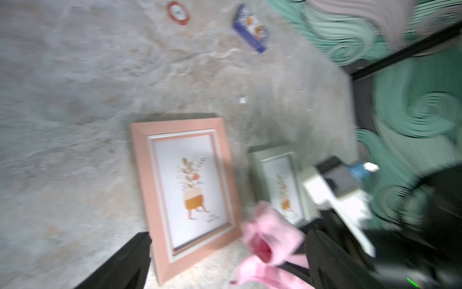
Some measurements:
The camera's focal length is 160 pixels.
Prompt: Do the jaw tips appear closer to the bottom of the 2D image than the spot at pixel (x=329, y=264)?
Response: no

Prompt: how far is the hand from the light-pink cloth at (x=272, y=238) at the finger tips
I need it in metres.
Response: around 0.118 metres

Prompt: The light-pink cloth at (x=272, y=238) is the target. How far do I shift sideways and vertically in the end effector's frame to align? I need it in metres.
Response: right 0.051 metres, down 0.088 metres

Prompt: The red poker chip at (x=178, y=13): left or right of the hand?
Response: left

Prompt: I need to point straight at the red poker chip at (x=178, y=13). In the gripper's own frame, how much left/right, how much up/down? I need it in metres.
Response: left 0.089 metres, up 0.155 metres

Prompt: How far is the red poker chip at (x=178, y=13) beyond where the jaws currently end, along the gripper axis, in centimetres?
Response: around 29.7 centimetres

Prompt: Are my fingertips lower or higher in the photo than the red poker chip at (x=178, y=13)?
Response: lower

